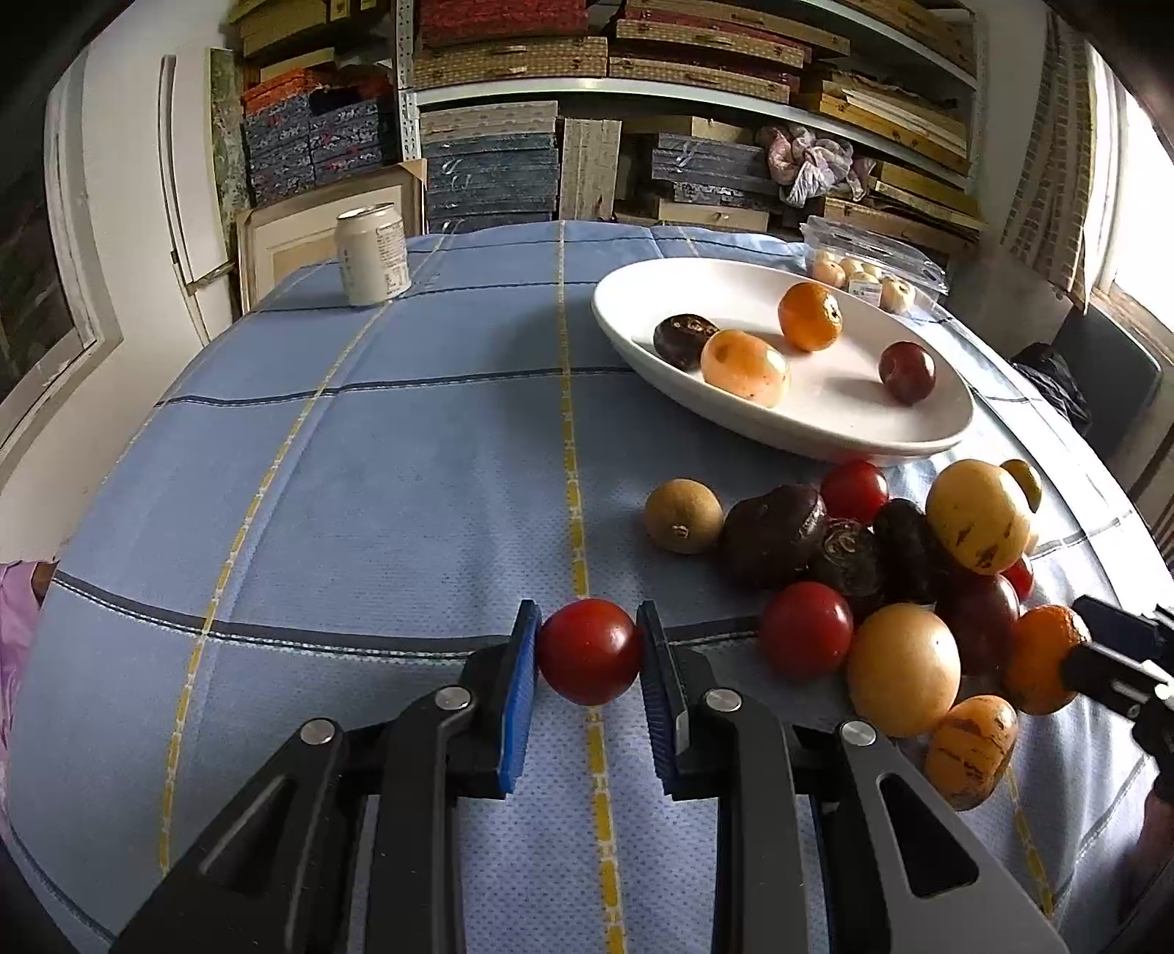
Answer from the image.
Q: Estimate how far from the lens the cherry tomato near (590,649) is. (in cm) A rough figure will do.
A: Approximately 11 cm.
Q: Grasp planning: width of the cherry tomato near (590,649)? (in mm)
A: Roughly 28 mm.
